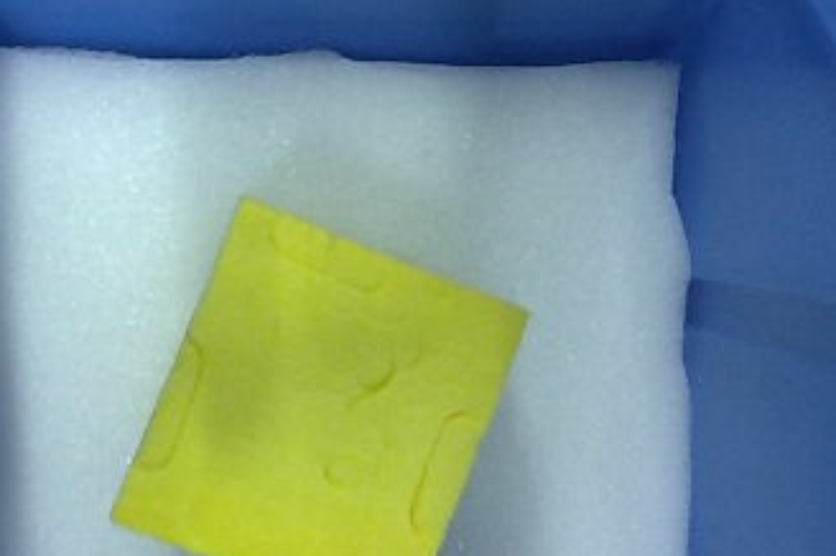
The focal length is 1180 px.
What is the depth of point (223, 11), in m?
0.265
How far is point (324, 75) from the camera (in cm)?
27.8
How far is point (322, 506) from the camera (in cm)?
21.3
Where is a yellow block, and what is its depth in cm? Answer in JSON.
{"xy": [319, 422], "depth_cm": 21.3}
